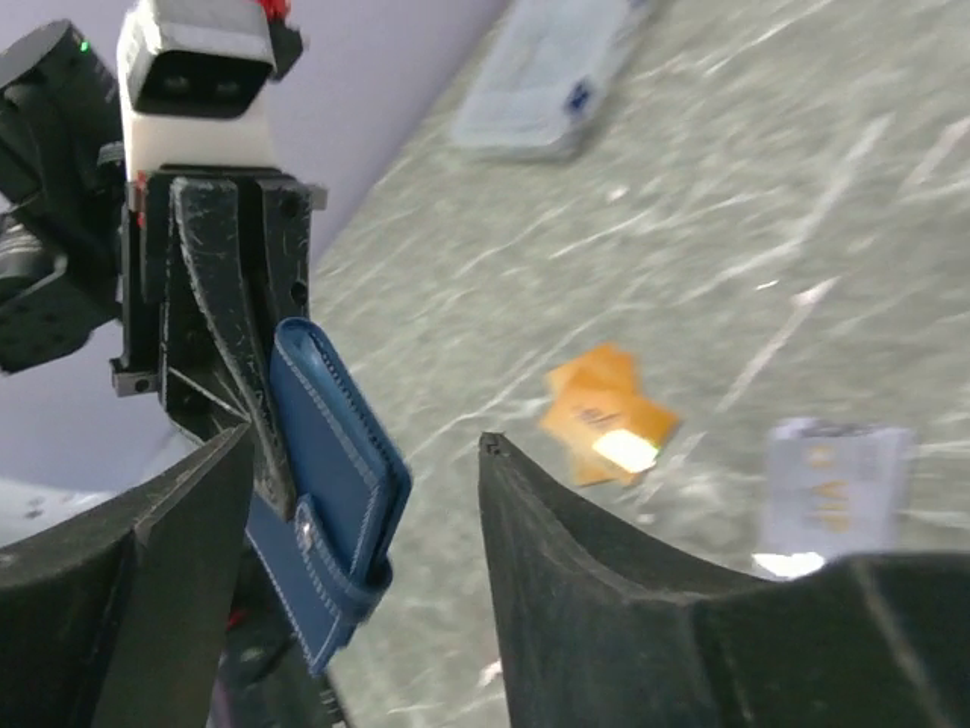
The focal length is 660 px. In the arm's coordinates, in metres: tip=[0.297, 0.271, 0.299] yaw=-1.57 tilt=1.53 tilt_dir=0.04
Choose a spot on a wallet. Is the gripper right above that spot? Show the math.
Wallet: pixel (325, 552)
Spot straight below the gripper: (786, 659)
Gap right in the picture ≈ -0.061 m
Gap up in the picture ≈ 0.002 m
Picture right, in the arm's axes = (cos(yaw), sin(yaw)) = (cos(-1.57), sin(-1.57)) = (0.001, -1.000)
Picture up, in the arm's axes = (-sin(yaw), cos(yaw)) = (1.000, 0.001)
Move = gap right · picture right + gap up · picture up = -0.061 · (0.001, -1.000) + 0.002 · (1.000, 0.001) = (0.002, 0.061) m
New position = tip + move = (0.297, 0.271) + (0.002, 0.061) = (0.299, 0.332) m
Length of the move = √(0.002² + 0.061²) = 0.061 m
Lined up (within 0.02 m)? 0.061 ≥ 0.02, so no
